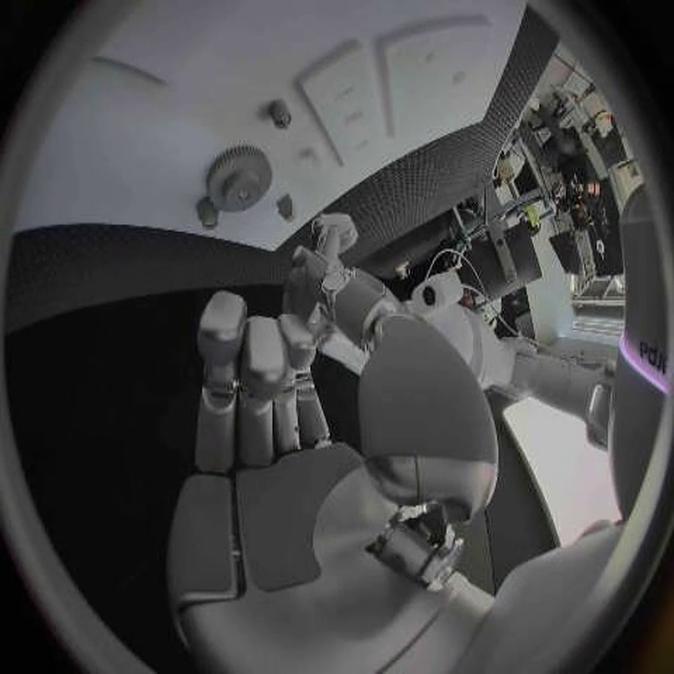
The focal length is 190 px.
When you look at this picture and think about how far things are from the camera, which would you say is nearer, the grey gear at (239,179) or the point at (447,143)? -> the grey gear at (239,179)
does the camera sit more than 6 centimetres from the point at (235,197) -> yes
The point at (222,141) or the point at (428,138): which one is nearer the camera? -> the point at (222,141)
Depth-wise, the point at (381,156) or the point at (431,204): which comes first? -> the point at (381,156)
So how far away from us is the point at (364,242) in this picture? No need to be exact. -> approx. 52 centimetres
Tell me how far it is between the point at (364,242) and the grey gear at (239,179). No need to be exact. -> approx. 44 centimetres
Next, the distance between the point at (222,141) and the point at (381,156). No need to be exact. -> approx. 19 centimetres
